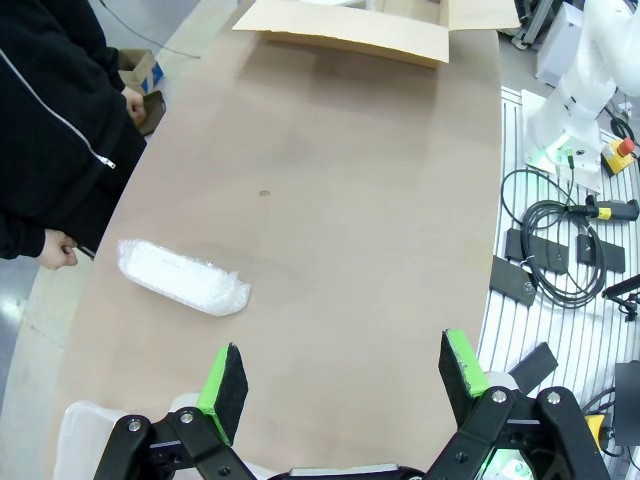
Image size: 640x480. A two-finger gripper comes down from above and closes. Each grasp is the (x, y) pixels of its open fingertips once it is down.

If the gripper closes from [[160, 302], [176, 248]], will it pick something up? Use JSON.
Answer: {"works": true}

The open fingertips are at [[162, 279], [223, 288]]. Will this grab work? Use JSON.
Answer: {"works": false, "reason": "too_narrow"}

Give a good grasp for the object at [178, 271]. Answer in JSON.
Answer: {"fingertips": [[164, 304], [183, 250]]}

